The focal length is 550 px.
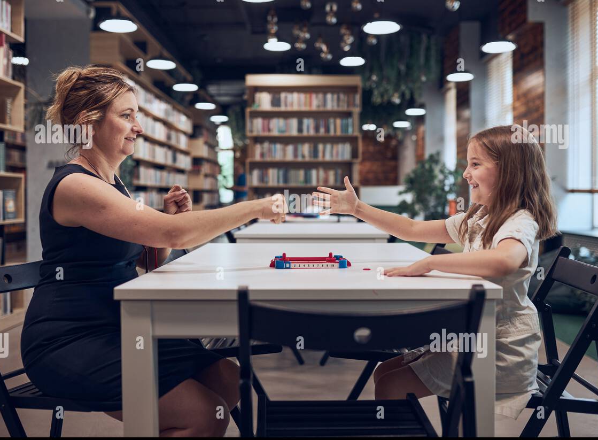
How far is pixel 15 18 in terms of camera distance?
439cm

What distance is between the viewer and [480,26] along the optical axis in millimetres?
9155

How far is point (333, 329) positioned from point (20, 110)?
4281 millimetres

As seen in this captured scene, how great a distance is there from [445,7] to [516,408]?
27.6 feet

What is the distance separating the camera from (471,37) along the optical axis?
9113 millimetres

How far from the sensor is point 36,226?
6.10 meters

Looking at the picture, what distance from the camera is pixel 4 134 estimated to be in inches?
169

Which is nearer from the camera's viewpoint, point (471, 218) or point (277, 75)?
point (471, 218)

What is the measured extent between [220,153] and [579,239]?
13188 millimetres

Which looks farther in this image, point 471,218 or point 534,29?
point 534,29

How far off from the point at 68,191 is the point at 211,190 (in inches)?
519

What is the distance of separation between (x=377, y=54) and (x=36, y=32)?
4975 millimetres

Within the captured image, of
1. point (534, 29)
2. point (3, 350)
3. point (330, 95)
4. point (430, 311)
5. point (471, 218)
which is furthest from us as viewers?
point (330, 95)

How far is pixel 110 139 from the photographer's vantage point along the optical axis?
1633 mm

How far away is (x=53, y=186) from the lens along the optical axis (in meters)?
1.42

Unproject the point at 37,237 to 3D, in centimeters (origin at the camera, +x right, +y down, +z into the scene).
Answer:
(-288, 19, 605)

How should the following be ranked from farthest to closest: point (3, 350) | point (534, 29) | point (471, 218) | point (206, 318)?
point (534, 29) → point (3, 350) → point (471, 218) → point (206, 318)

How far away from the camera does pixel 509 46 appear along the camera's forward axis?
5.84 meters

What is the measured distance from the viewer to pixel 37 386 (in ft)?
4.62

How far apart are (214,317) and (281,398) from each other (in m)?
1.55

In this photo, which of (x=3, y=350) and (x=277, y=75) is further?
(x=277, y=75)

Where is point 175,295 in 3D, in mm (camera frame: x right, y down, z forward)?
(-267, 164, 1185)

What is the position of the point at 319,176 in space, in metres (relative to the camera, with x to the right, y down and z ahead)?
(0.31, -0.67, 8.47)
